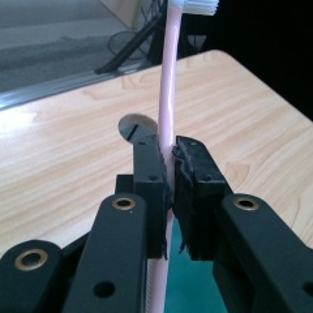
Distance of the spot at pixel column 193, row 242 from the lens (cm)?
Its depth is about 8.3 centimeters.
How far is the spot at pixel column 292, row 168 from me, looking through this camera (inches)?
I'd say 14.0 inches.
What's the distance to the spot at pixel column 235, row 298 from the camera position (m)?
I'd say 0.069 meters.
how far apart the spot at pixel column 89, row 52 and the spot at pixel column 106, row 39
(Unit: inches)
Straight line: 7.4 inches.
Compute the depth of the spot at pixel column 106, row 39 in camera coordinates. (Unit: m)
It's about 1.599 meters away.
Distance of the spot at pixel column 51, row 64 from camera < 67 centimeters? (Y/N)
N
